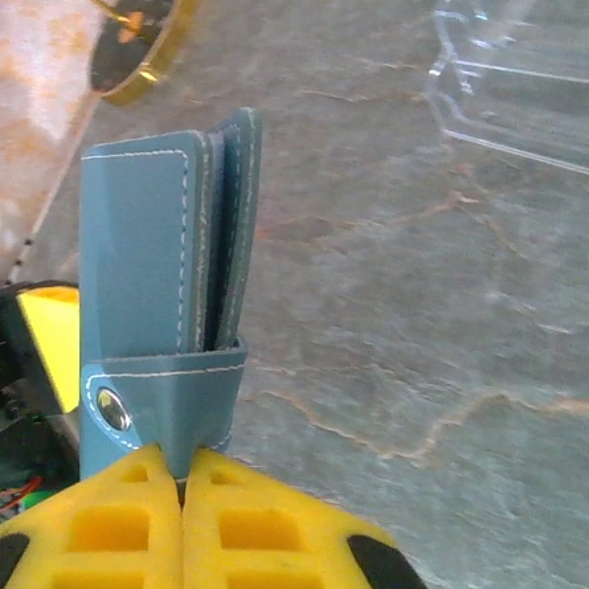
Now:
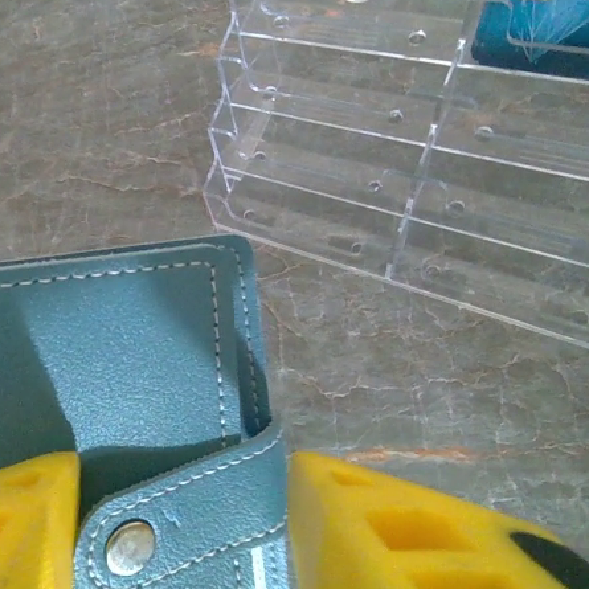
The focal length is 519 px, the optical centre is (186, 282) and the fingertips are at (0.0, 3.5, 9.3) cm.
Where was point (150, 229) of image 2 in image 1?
[372, 139]
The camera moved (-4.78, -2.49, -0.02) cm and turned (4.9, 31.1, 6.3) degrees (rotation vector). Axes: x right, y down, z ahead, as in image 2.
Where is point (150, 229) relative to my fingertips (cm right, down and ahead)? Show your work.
Same point in image 1: (372, 139)
Lens distortion: small
With the camera's turn undone = (372, 139) rotated by (-4.9, -31.1, -6.3) degrees = (68, 187)
Disparity in x = 68 − 150 = -82 px
Pixels from centre = 68 − 186 = -118 px
Depth = (focal length × move right − pixels from centre × move ahead) / disparity = (519 × (-4.78) − (-118) × (-0.02)) / (-82) = (-2480.82 − 2.36) / (-82) = -2483.18 / (-82) = 30.3 cm
Right of the camera = (x − centre x) × depth / focal length = (150 − 186) × 30.3 / 519 = -2.1 cm
Down from the camera = (y − centre y) × depth / focal length = (229 − 282) × 30.3 / 519 = -3.1 cm
Offset = (right, down, depth) − fingertips = (-2.1, -3.1, 30.3) − (0.0, 3.5, 9.3) = (-2.1, -6.6, 21.0) cm
Would the fingertips close on that exact spot? no
